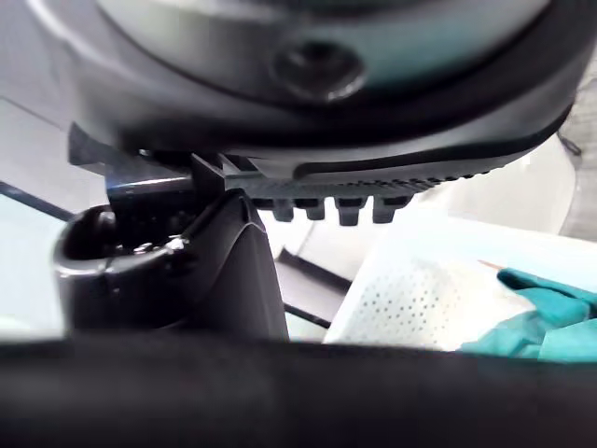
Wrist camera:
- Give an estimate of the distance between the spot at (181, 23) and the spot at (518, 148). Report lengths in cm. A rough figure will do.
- approx. 7 centimetres
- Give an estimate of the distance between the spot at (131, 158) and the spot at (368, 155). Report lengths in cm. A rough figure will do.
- approx. 5 centimetres
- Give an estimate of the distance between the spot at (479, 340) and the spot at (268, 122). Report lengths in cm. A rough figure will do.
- approx. 29 centimetres
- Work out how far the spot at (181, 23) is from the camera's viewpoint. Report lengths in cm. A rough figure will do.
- approx. 4 centimetres
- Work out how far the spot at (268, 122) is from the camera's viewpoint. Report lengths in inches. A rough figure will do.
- approx. 2 inches
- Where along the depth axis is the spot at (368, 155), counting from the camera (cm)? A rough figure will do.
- approx. 6 centimetres
